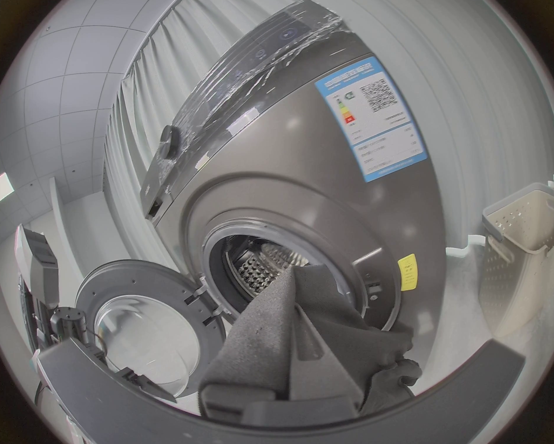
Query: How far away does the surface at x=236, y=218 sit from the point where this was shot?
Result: 235 mm
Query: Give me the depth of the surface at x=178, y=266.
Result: 408 mm
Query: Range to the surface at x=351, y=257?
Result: 177 mm
